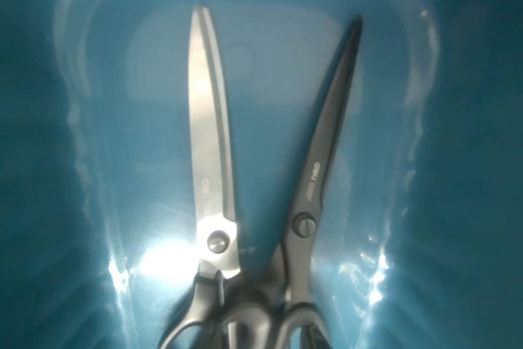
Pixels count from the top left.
Vertical offset of the scissors at column 230, row 302 w.r.t. gripper axis, tool frame.
0.8 centimetres up

How far should you strafe to line up with the scissors at column 230, row 302?
1.2 centimetres to the left

What's the forward offset of the scissors at column 230, row 302 from the fingertips along the tool axis?
0.8 centimetres

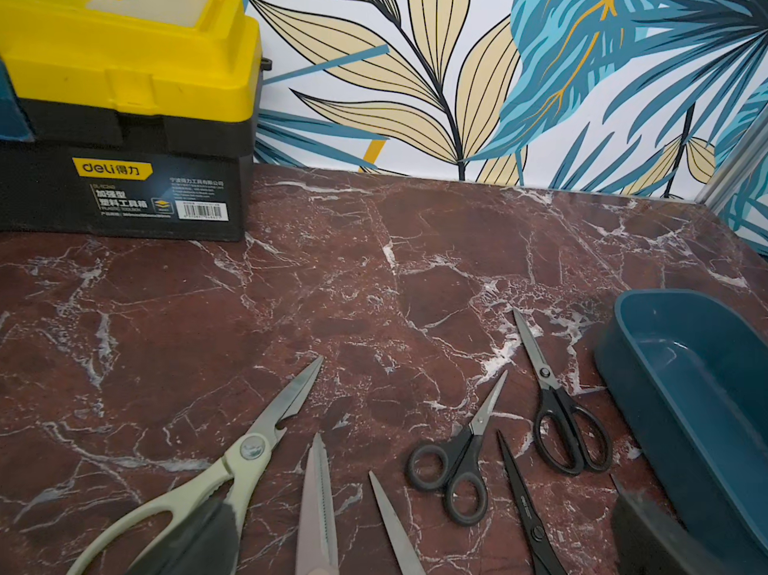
Vertical offset of the toolbox at column 60, row 80 w.r.t. gripper axis, tool frame.
1. 8.5 centimetres down
2. 8.5 centimetres up
2.

How far should you strafe to line up with the white barcode sticker at column 190, row 210?
1. 21.7 centimetres to the right
2. 21.7 centimetres to the left
2.

What's the forward offset of the toolbox at column 60, row 80 from the fingertips along the tool axis?
1. 23.6 centimetres
2. 13.1 centimetres
1.

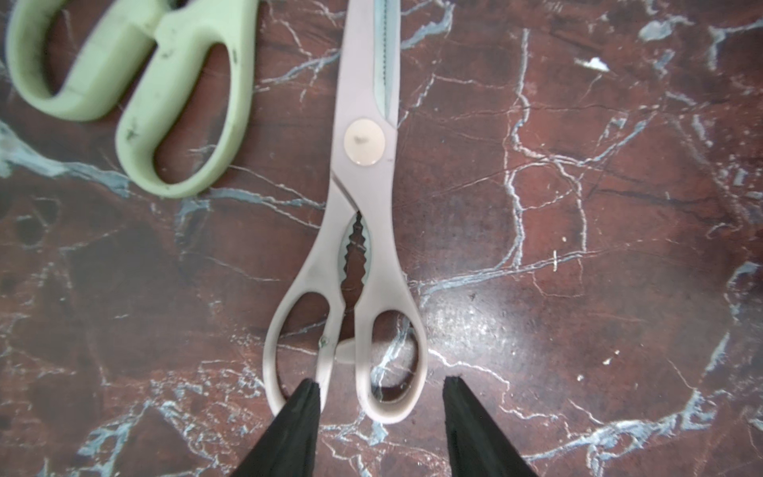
Vertical offset of the scissors at column 136, row 25 w.r.t. gripper axis, tool frame.
1. 10.8 centimetres up
2. 10.8 centimetres down
1.

How far should you strafe to line up with the scissors at column 136, row 25?
1. 8.6 centimetres to the left
2. 8.6 centimetres to the right
1.

What's the forward offset of the scissors at column 136, row 25 from the fingertips along the tool axis?
1. 2.6 centimetres
2. 5.3 centimetres
3. 3.7 centimetres
2.

